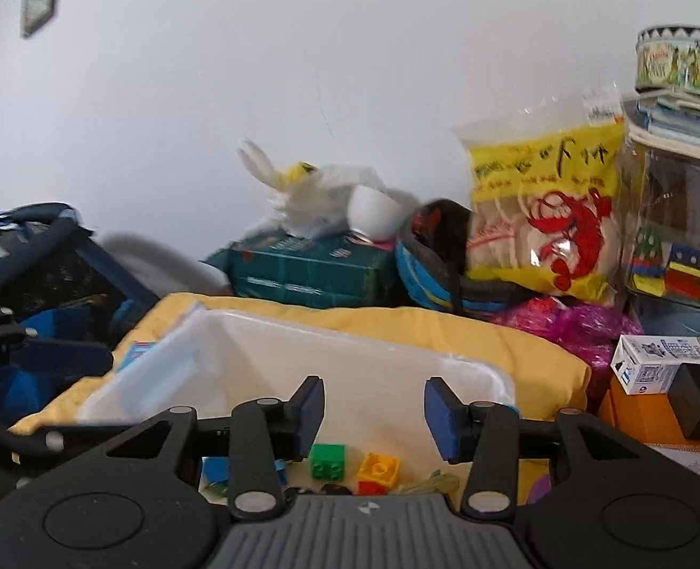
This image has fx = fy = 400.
Q1. Calculate the distance from the surface at (x=456, y=251) to the blue pouch @ (x=433, y=281). Report lengths in mm. Just the number.
A1. 76

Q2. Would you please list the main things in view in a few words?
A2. White bin, toy blocks, snack bag, yellow fabric, green box, white bowl, black gripper

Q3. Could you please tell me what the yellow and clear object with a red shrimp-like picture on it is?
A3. A plastic snack bag

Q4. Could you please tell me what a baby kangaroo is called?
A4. A baby kangaroo is called a joey.

Q5. What is the depth value of the spot @ (x=311, y=271)? Report lengths in mm. Just the number.
A5. 605

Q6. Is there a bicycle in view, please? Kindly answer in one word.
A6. No

Q7. Distance from camera: which is greater, the yellow shrimp-snack bag @ (x=545, y=217) or the white plastic bin @ (x=295, y=356)?
A7. yellow shrimp-snack bag

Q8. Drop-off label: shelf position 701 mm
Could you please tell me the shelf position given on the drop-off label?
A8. The shelf position on the label is 701 mm.

Q9. Find the distance between the green brick @ (x=328, y=461) and the camera. Report lengths in mm. Just the number.
A9. 329

